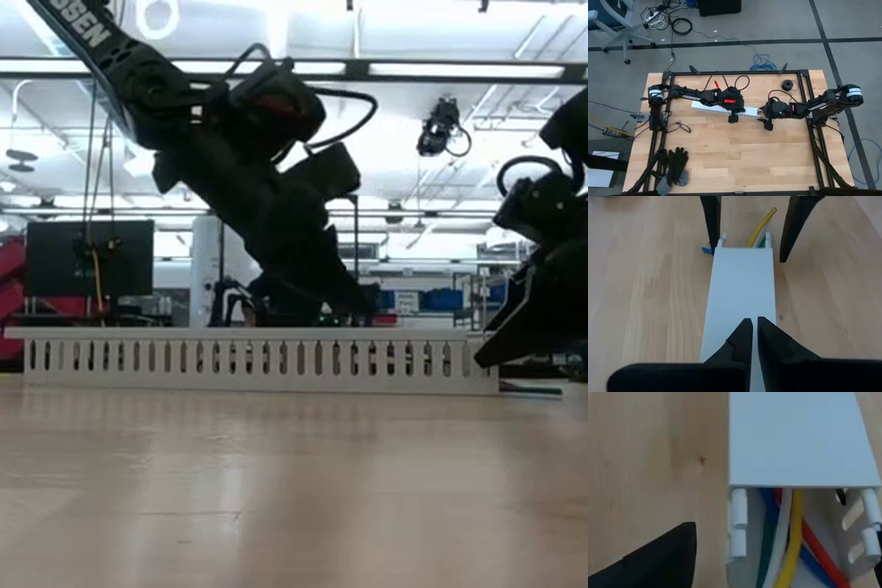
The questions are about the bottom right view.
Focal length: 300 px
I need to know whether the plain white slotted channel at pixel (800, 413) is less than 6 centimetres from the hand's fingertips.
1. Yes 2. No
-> 1.
